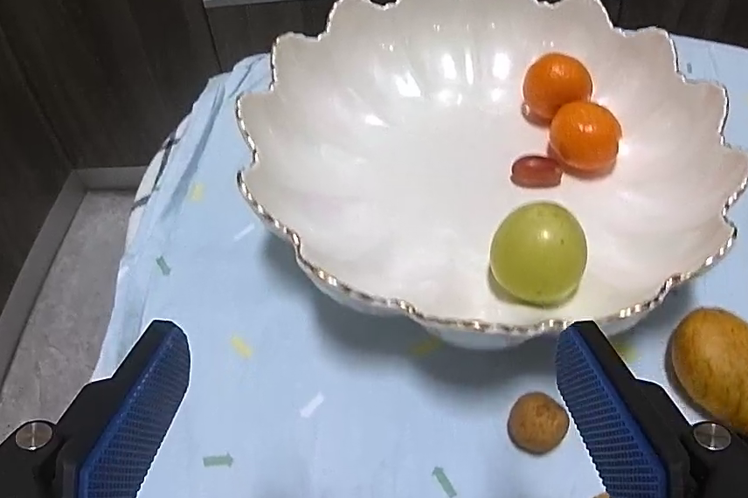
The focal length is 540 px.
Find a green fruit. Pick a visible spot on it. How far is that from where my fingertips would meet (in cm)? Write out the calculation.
Where the fingertips would meet: pixel (370, 324), depth ≈ 13.1 cm
Green fruit: pixel (541, 242), depth ≈ 23.4 cm
Ahead = object depth - fingertip depth = 23.4 - 13.1 = 10.3 cm
Right of the fingertips ≈ 7.7 cm
Down from the fingertips ≈ -0.9 cm
Straight-line distance = √(ahead² + right² + down²) = √(10.3² + 7.7² + (-0.9)²) = 12.9 cm
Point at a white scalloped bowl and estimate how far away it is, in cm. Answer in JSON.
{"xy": [385, 135], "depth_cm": 35.0}
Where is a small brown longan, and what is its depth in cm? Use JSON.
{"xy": [536, 419], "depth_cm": 20.4}
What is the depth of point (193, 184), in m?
0.331
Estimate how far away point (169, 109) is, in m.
0.842
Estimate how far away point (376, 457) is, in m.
0.214
